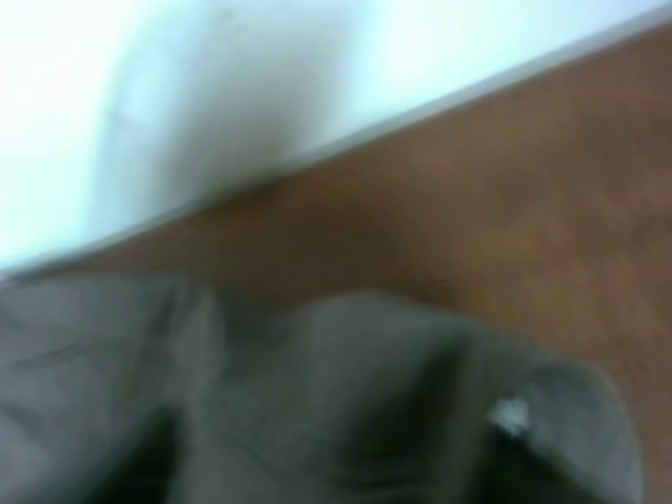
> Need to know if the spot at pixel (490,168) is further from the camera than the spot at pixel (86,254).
No.
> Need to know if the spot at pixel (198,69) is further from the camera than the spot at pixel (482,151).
No.
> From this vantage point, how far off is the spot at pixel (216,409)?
Around 28.2 cm.
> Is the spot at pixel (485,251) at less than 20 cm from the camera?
No.
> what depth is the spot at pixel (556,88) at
Around 26.1 cm.
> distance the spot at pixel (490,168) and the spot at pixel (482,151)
Around 1.2 cm.
